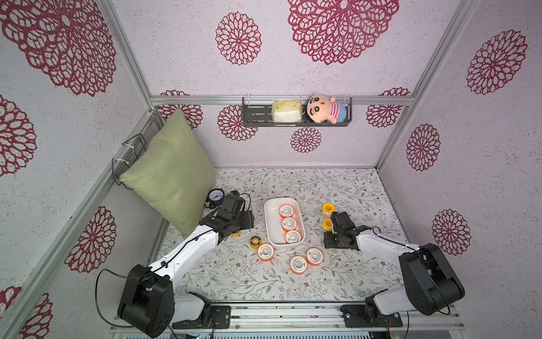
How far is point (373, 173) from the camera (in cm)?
122.5
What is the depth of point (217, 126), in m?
1.072
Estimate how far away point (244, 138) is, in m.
1.140
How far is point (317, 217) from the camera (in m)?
1.030
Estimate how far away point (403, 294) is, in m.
0.524
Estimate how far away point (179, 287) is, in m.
0.826
